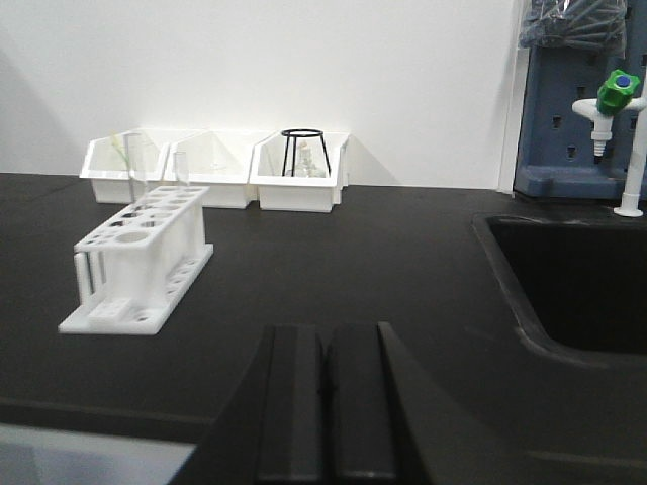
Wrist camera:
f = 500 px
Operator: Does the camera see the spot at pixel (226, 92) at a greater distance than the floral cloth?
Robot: No floral cloth in this image.
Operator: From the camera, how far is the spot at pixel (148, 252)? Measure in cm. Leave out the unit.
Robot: 51.8
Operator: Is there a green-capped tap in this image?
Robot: Yes.
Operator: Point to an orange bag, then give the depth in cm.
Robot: Not in frame.
